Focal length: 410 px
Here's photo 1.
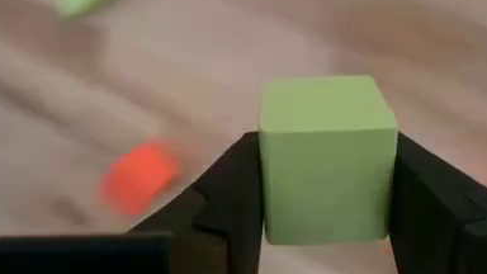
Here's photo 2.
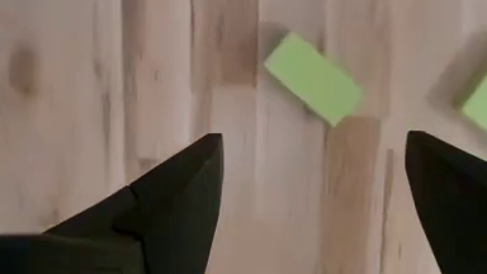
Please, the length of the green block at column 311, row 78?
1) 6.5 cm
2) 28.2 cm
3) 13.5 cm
1
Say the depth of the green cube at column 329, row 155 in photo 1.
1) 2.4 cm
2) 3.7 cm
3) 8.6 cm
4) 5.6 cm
3
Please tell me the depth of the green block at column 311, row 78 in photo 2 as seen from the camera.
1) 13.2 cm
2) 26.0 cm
2
